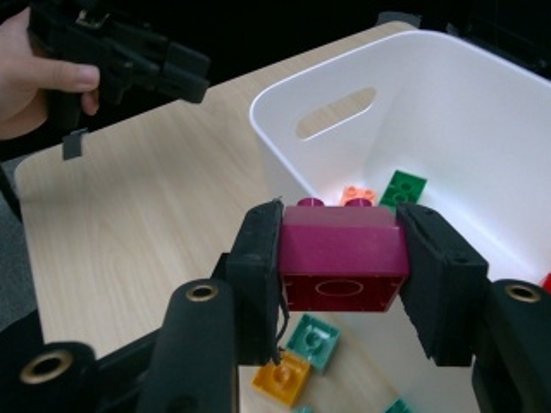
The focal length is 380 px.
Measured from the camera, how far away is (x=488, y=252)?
0.314 m

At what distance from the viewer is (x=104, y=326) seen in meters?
0.322

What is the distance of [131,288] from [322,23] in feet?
3.513

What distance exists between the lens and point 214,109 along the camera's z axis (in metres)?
0.494

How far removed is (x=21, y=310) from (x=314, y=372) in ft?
3.453

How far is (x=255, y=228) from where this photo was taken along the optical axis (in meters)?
0.087

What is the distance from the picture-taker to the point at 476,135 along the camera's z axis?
0.977 feet

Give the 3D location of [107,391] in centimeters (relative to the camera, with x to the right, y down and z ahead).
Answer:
(-2.8, 3.1, 6.4)

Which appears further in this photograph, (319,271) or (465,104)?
(465,104)

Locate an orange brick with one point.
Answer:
(359, 193)

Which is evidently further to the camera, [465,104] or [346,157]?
[346,157]

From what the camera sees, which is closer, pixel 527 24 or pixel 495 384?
pixel 495 384

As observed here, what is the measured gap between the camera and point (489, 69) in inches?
10.33

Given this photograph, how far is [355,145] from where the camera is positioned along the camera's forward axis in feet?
1.140

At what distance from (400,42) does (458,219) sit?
168 mm

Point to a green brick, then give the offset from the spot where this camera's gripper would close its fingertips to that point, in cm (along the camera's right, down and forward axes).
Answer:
(407, 188), offset (10.6, -2.3, 23.3)

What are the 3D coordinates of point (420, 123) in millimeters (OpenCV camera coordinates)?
(135, -78, 338)

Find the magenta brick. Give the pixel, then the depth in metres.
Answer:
(341,258), 0.088 metres

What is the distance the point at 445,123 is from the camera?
31.8 centimetres

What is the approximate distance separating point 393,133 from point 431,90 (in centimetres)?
5.7

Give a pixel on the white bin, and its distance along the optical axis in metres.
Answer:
[495,95], 0.268 metres
